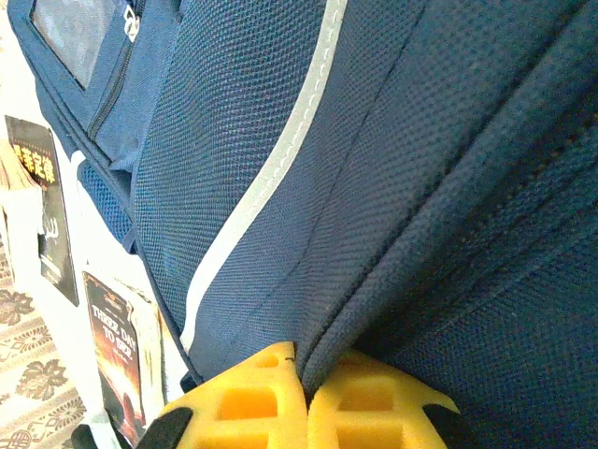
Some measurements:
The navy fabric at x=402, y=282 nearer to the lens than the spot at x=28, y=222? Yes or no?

Yes.

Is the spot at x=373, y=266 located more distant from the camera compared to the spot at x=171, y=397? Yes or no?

No.

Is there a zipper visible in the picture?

Yes, there is a zipper near the top left.

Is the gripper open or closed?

The gripper is closed, with its yellow fingers pinching a fold of fabric.

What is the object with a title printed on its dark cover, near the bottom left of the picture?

A book

